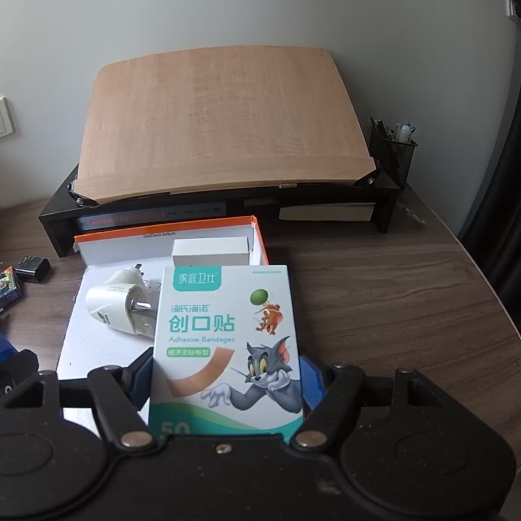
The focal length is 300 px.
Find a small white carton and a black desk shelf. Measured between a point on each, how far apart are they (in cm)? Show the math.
Small white carton: at (210, 251), depth ≈ 29.1 cm
Black desk shelf: at (382, 192), depth ≈ 34.2 cm
Difference across the image ≈ 23.9 cm
Depth difference = 34.2 − 29.1 = 5.1 cm
Total distance = √(difference across the image² + depth difference²) = √(23.9² + 5.1²) = 24.4 cm
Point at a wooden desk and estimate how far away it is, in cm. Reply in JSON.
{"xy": [382, 289], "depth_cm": 32.0}
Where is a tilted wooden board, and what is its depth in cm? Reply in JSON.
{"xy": [222, 120], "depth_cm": 35.2}
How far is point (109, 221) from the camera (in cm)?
42.8
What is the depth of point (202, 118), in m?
0.35
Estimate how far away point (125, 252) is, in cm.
36.3
